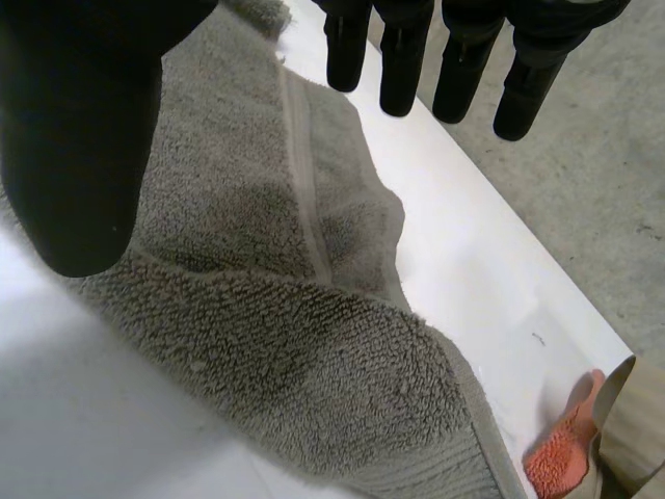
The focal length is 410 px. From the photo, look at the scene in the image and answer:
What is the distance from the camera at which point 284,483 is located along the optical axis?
154 mm

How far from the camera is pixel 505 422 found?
26.4 cm

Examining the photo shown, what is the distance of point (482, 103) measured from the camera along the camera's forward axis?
1.788ft

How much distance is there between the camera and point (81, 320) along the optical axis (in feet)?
0.477

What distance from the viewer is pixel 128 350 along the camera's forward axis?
5.84 inches

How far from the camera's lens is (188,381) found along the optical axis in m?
0.153

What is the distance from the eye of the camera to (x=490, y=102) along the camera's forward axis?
1.768 feet

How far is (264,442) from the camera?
0.513 feet
